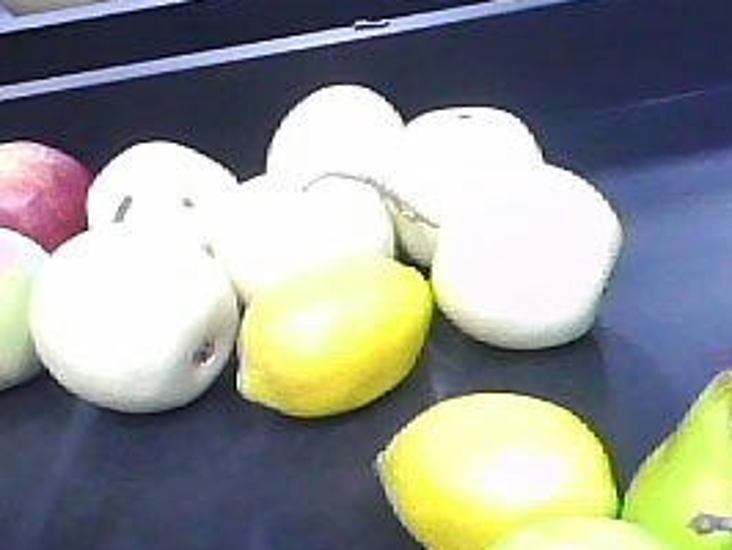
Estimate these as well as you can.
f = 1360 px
The spot at (x=34, y=281) or the spot at (x=725, y=97), farther from camera? -> the spot at (x=725, y=97)
camera-to-spot at (x=722, y=163) minus camera-to-spot at (x=370, y=270)? -> 0.140 m
The spot at (x=185, y=166) and the spot at (x=422, y=427): which one is nearer to the camera? -> the spot at (x=422, y=427)
Depth estimate for the spot at (x=221, y=64), please. -> 0.804 m
